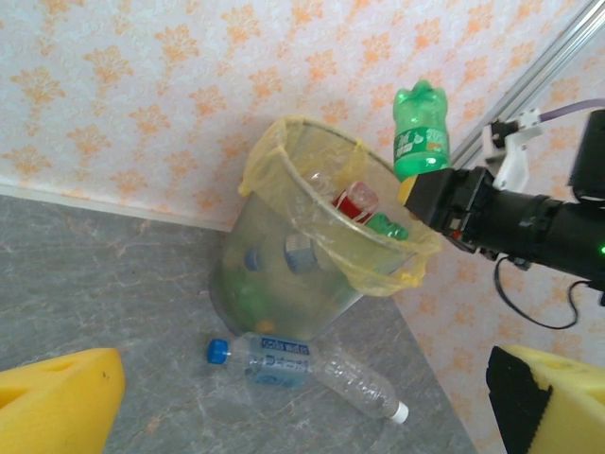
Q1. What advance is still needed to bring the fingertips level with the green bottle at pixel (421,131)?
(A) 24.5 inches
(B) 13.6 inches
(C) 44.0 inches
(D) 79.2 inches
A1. B

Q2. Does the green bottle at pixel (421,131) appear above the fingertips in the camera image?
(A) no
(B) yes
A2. B

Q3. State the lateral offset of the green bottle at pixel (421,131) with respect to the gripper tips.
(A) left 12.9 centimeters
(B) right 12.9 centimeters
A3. B

